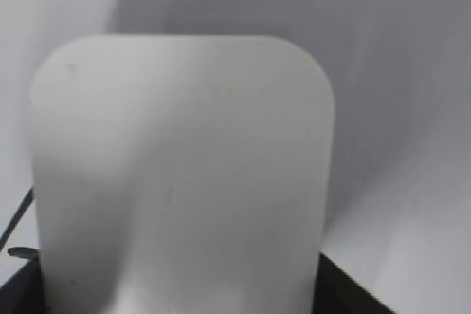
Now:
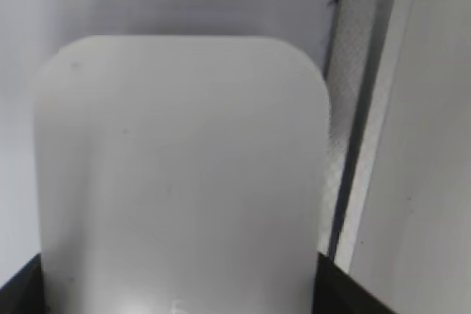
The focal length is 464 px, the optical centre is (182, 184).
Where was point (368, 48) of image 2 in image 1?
out of view
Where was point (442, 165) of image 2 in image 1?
out of view
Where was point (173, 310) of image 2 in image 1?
moved
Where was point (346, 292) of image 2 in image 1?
on the gripper
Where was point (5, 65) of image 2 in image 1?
out of view
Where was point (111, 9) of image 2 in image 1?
out of view
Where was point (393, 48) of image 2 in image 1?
out of view
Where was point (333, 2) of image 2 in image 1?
out of view
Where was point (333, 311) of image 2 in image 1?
on the gripper
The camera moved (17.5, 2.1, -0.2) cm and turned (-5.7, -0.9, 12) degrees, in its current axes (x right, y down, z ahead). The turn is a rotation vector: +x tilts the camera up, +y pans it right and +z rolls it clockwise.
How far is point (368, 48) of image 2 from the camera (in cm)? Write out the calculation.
Match in image 1: out of view, so can't triangulate
Depth: about 12.9 cm
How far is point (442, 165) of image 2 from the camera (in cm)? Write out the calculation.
Match in image 1: out of view, so can't triangulate
Depth: about 14.6 cm
